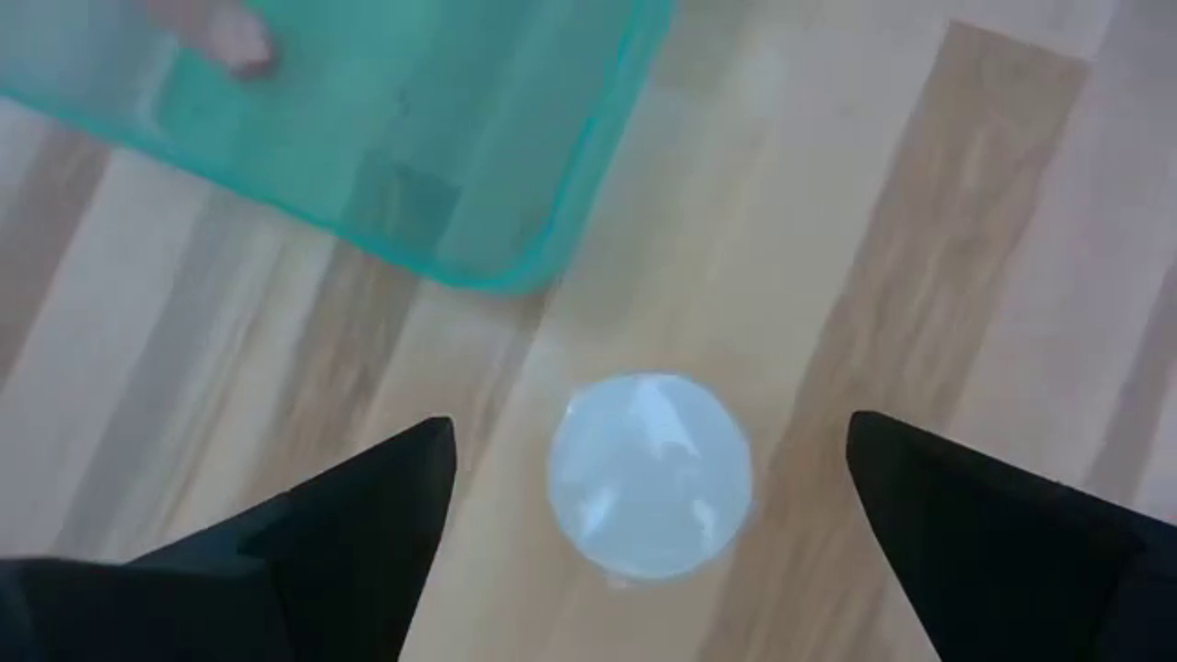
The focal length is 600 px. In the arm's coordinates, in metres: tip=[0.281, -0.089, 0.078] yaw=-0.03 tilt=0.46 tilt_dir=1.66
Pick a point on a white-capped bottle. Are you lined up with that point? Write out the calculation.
White-capped bottle: pixel (648, 477)
Going straight down, the gripper lands at: (646, 433)
Error right in the image: about 0.000 m
Error up in the image: about -0.009 m
Image right, in the arm's axes = (cos(yaw), sin(yaw)) = (cos(-0.03), sin(-0.03)) = (1.000, -0.030)
Image up, in the arm's axes = (-sin(yaw), cos(yaw)) = (0.030, 1.000)
Move = error right * image right + error up * image up = 0.000 * (1.000, -0.030) + (-0.009) * (0.030, 1.000) = (0.000, -0.009) m
Target = tip + move = (0.281, -0.089) + (0.000, -0.009) = (0.281, -0.098) m
Length of the move = sqrt(0.000^2 + (-0.009)^2) = 0.009 m
Lined up (within 0.02 m)? 0.009 < 0.02, so yes
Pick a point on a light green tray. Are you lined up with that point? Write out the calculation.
Light green tray: pixel (352, 129)
Going straight down, the gripper lands at: (646, 433)
Error right in the image: about -0.103 m
Error up in the image: about 0.106 m
Image right, in the arm's axes = (cos(yaw), sin(yaw)) = (cos(-0.03), sin(-0.03)) = (1.000, -0.030)
Image up, in the arm's axes = (-sin(yaw), cos(yaw)) = (0.030, 1.000)
Move = error right * image right + error up * image up = -0.103 * (1.000, -0.030) + 0.106 * (0.030, 1.000) = (-0.100, 0.109) m
Target = tip + move = (0.281, -0.089) + (-0.100, 0.109) = (0.181, 0.020) m
Length of the move = sqrt((-0.100)^2 + 0.109^2) = 0.148 m
Lined up (within 0.02 m)? 0.148 >= 0.02, so no
